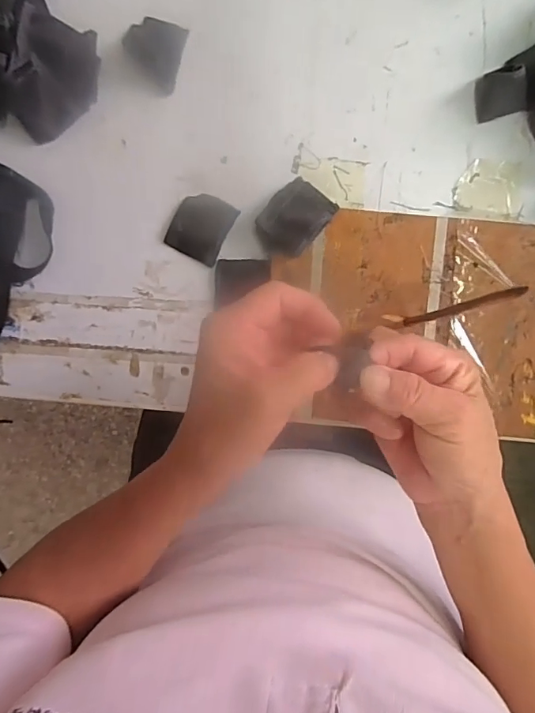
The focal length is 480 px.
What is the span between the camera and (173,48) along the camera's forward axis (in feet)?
1.369

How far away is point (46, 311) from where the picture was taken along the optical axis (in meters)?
0.443

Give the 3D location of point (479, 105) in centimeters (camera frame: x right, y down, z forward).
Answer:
(17.7, -20.9, 39.0)

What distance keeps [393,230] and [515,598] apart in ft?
0.921

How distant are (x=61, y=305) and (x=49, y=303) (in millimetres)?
10

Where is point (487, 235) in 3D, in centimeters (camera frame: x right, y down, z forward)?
(18.5, -10.2, 39.1)

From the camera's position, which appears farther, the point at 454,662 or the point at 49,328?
the point at 49,328

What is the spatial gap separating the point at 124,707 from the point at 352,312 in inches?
11.89

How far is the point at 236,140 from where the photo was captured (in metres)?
0.417

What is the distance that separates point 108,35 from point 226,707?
488mm

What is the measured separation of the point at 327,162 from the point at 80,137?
0.214 m

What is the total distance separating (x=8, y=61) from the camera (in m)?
0.398

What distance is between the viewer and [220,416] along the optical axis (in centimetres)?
23.3

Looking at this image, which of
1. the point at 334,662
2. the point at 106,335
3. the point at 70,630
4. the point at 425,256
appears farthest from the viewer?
the point at 106,335

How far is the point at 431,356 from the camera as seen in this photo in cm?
25.5

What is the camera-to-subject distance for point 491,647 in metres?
0.278

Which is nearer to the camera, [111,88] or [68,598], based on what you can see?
[68,598]

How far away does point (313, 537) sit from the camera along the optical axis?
34.4 centimetres

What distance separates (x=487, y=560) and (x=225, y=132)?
38.1cm

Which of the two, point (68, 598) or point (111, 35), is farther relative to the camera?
point (111, 35)

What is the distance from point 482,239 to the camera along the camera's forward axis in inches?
15.43

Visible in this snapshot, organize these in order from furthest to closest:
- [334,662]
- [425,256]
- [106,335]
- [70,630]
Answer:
[106,335] → [425,256] → [70,630] → [334,662]

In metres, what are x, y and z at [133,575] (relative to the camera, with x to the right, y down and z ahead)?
(-0.083, 0.136, 0.304)
